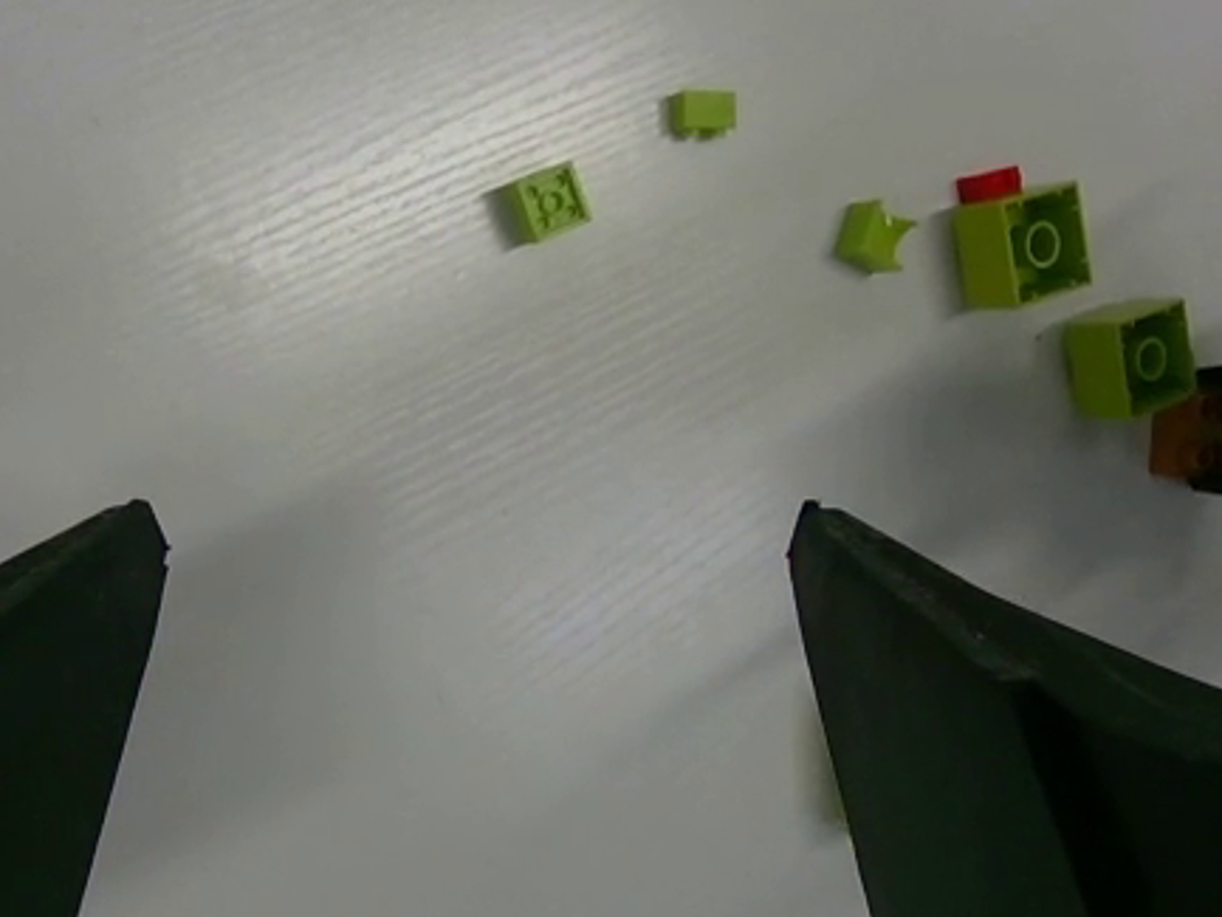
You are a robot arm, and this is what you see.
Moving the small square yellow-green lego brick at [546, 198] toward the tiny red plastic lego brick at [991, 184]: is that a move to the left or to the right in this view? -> Right
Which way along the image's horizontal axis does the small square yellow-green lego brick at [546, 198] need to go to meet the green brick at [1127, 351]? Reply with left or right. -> Right
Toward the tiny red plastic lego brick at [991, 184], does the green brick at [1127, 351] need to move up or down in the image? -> Up
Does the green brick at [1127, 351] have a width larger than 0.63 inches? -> Yes
